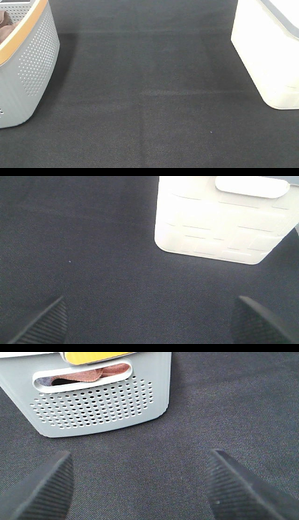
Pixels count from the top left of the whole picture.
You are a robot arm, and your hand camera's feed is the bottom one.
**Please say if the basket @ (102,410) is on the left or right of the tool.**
left

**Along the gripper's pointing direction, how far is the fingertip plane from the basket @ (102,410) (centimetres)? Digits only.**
25.2

